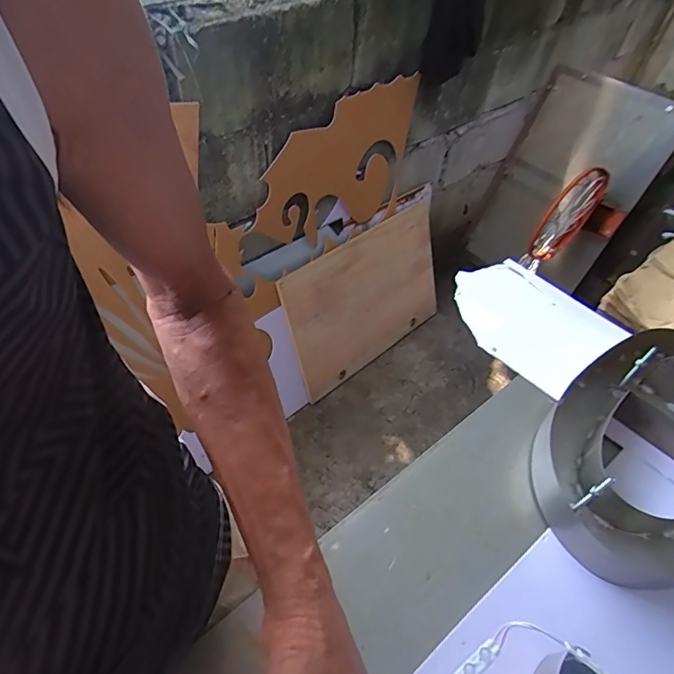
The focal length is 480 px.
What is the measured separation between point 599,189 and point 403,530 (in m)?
1.314

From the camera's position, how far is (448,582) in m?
0.456

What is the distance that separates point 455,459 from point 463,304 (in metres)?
0.252

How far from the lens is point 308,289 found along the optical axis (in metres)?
1.318

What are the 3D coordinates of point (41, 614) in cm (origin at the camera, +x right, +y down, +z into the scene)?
(-14.0, 13.1, 22.3)

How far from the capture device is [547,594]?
46.5cm

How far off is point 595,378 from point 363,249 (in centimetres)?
89.4

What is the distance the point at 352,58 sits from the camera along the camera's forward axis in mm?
1016

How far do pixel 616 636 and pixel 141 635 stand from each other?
421mm

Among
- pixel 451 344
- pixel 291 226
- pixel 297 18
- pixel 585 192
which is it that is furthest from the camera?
pixel 451 344

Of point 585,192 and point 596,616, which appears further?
point 585,192

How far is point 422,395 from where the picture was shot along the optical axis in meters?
1.520

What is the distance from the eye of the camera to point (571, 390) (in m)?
0.607

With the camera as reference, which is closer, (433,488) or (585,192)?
(433,488)

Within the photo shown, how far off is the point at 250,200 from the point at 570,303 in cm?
67.9

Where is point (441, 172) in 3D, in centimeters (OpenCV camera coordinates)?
(33.8, -53.7, 155.6)

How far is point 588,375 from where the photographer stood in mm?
617

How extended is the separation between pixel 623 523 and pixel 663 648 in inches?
4.15

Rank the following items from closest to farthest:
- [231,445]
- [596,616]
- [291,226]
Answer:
1. [231,445]
2. [596,616]
3. [291,226]

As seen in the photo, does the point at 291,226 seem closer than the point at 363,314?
Yes

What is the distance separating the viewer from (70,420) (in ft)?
0.792

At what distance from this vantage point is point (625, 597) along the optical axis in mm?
463

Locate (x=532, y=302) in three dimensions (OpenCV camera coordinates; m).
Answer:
(0.288, -0.051, 0.712)
